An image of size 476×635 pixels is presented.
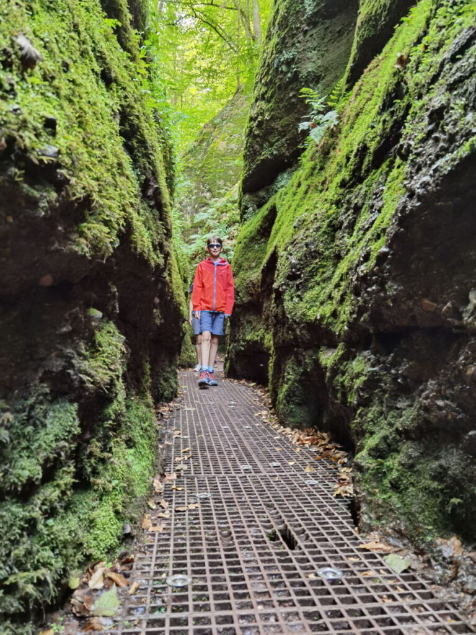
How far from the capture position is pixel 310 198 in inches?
234

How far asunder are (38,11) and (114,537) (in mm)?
2916

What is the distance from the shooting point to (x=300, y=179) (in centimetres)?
688

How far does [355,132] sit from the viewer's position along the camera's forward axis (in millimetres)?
4801

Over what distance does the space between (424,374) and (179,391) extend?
5.33m

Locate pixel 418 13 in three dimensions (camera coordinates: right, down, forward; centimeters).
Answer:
(168, -284, 371)

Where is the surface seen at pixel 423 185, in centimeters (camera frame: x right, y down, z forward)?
(113, -81, 242)

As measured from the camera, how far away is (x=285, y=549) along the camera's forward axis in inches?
96.6

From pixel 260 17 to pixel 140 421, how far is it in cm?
2024

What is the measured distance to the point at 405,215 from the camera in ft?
8.47

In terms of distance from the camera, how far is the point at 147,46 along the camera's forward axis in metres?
5.53

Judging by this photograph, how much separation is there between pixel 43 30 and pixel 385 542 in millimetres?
3512

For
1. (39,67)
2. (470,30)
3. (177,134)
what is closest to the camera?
(39,67)

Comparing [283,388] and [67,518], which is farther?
[283,388]

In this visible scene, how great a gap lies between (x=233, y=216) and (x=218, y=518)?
13.5 meters

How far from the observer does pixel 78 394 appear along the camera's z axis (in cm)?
225

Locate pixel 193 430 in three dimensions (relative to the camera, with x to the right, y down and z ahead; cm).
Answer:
(-57, 143, 502)

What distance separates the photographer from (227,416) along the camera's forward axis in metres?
5.79

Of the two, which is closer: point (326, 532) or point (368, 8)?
point (326, 532)

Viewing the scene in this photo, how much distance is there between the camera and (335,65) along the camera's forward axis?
7773 millimetres

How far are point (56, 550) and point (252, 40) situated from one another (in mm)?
16243

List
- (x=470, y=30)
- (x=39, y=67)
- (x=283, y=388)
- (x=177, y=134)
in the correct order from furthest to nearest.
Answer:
(x=177, y=134)
(x=283, y=388)
(x=470, y=30)
(x=39, y=67)
